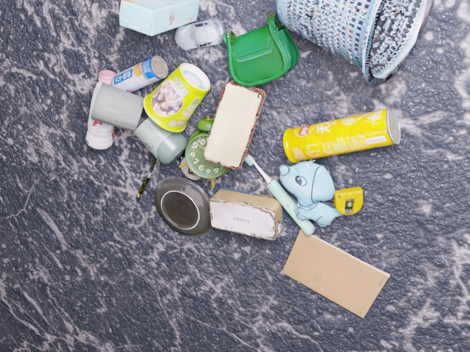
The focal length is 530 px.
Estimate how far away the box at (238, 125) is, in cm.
108.3
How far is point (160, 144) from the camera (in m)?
1.201
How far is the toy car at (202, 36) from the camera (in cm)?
109.4
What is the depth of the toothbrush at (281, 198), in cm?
117.1
